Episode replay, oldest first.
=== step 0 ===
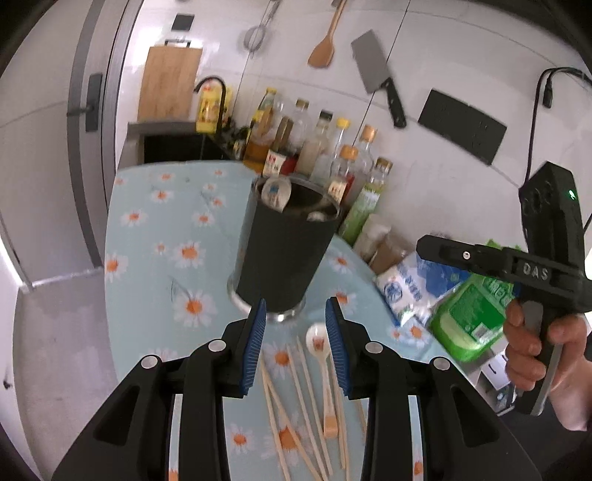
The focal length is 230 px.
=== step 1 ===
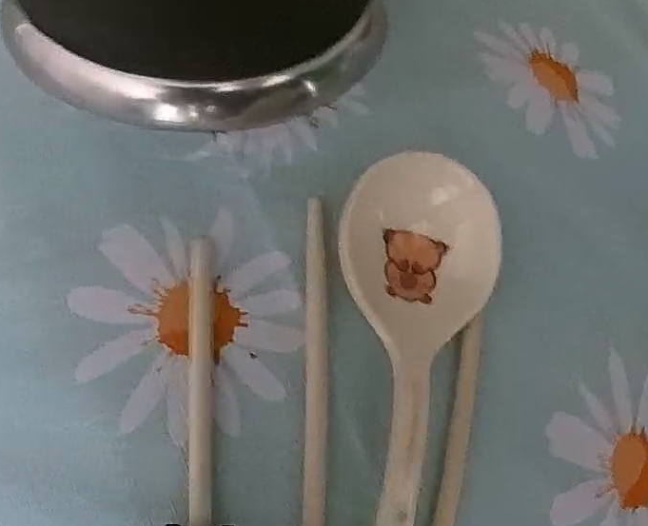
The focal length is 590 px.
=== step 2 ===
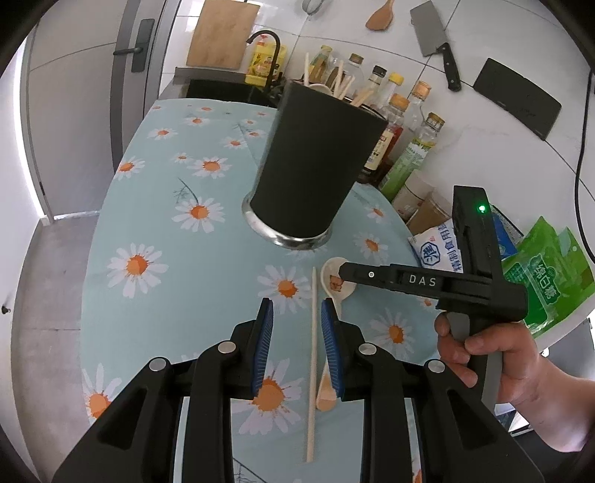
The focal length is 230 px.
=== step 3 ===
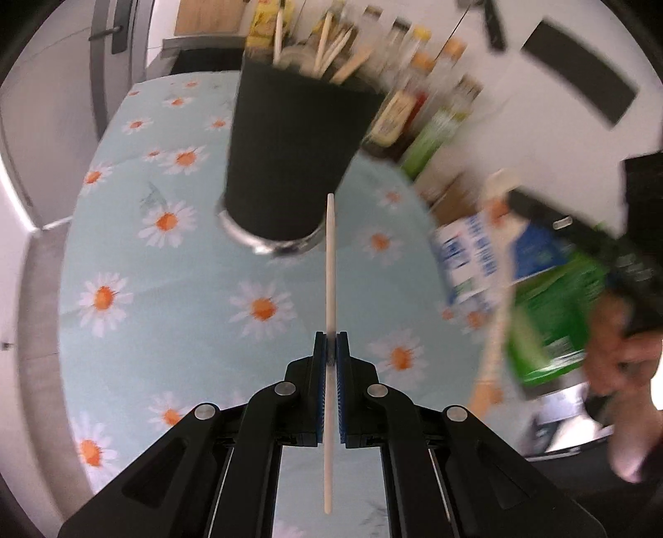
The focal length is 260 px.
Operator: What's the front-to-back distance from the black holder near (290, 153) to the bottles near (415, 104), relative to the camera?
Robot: 6.4 inches.
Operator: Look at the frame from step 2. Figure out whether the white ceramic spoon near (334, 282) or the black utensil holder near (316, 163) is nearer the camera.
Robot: The black utensil holder.
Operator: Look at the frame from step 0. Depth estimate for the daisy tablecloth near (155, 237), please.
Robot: 13.7 inches.
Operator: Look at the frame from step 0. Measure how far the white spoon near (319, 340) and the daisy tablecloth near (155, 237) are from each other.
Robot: 12.6 inches.
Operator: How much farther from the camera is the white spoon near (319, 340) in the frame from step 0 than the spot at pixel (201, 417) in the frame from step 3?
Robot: 9.2 inches.
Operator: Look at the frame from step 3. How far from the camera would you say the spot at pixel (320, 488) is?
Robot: 5.7 inches.
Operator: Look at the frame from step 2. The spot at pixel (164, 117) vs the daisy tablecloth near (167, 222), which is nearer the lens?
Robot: The daisy tablecloth near (167, 222).
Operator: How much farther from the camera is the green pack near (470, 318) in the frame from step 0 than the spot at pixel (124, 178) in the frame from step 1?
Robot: 6.5 inches.
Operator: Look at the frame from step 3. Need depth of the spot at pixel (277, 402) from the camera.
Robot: 2.8 inches.
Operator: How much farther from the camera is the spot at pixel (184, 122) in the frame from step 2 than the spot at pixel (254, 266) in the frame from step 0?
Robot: 5.3 inches.
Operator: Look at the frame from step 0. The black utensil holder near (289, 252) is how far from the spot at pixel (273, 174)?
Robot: 17.2 inches.
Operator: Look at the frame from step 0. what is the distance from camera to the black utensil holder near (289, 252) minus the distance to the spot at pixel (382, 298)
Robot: -6.8 inches.
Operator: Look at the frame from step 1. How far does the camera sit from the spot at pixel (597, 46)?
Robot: 8.5 inches.
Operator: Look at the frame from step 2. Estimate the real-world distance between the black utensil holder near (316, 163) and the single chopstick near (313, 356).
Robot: 6.7 inches.
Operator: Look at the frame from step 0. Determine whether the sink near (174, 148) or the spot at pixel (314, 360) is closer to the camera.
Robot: The spot at pixel (314, 360).
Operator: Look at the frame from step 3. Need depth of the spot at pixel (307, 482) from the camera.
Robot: 5.7 inches.
